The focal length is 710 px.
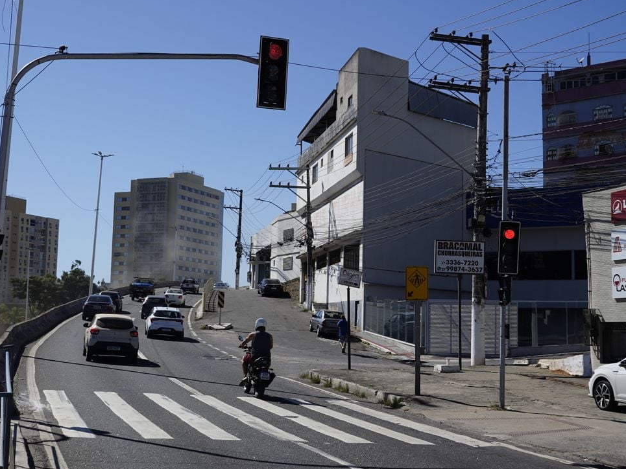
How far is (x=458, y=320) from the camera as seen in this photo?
3163 centimetres

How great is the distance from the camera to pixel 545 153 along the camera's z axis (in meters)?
66.6

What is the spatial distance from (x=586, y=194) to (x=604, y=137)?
43.0m

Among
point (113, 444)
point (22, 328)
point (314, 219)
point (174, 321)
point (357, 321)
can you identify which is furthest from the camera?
point (314, 219)

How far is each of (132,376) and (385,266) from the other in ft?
99.6

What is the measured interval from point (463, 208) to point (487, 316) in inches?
666

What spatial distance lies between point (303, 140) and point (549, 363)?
5028 centimetres

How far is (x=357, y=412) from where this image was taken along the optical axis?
1413 centimetres

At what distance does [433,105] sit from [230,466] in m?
48.3

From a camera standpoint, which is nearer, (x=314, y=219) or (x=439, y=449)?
(x=439, y=449)

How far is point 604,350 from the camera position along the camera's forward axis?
872 inches

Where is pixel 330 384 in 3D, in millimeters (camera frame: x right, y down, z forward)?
(467, 4033, 19069)

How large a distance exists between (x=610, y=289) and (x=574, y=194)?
1031 inches

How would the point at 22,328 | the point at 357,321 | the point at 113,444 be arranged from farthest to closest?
the point at 357,321
the point at 22,328
the point at 113,444

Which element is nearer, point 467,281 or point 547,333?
point 547,333

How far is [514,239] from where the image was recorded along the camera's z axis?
15.3 m

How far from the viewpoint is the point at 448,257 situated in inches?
742

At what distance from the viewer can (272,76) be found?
500 inches

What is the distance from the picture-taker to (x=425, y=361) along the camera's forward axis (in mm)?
29274

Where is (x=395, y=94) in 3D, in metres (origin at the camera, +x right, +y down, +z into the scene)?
(5.95, -10.11, 51.32)

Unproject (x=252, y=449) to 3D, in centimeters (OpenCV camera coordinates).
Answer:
(-81, 289, 951)

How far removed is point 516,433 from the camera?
12.2 meters

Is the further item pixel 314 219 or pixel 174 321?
pixel 314 219
